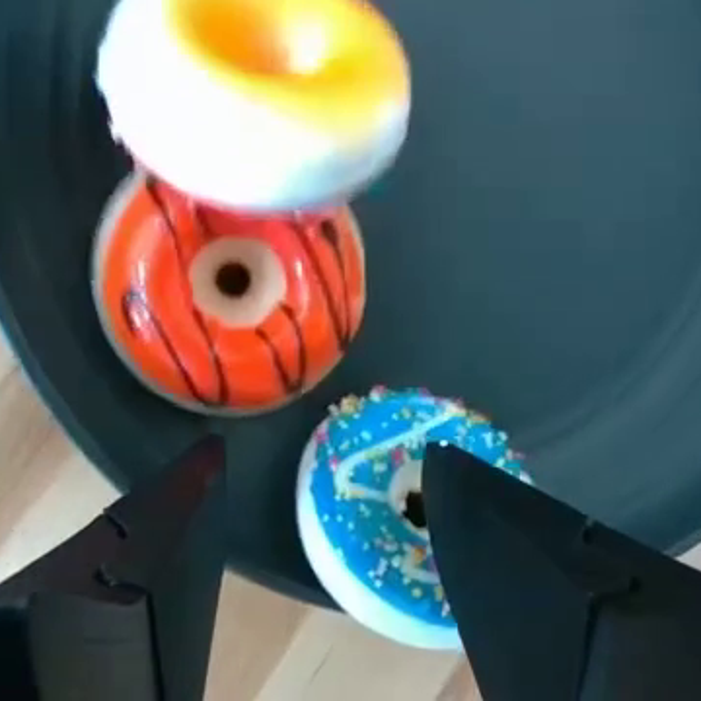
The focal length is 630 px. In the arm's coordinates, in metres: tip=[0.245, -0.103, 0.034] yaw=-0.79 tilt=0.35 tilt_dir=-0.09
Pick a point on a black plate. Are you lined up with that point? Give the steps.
Black plate: at (661, 234)
Where the gripper would land: (267, 412)
Error right in the image ≈ 0.114 m
Error up in the image ≈ 0.044 m
Image right, in the arm's axes = (cos(yaw), sin(yaw)) = (cos(-0.79), sin(-0.79)) = (0.704, -0.710)
Image up, in the arm's axes = (-sin(yaw), cos(yaw)) = (0.710, 0.704)
Move = error right × image right + error up × image up = 0.114 × (0.704, -0.710) + 0.044 × (0.710, 0.704) = (0.111, -0.050) m
Goal = tip + move = (0.245, -0.103) + (0.111, -0.050) = (0.356, -0.153) m
Length of the move = √(0.111² + (-0.050)²) = 0.122 m
Lined up (within 0.02 m)? 0.122 ≥ 0.02, so no
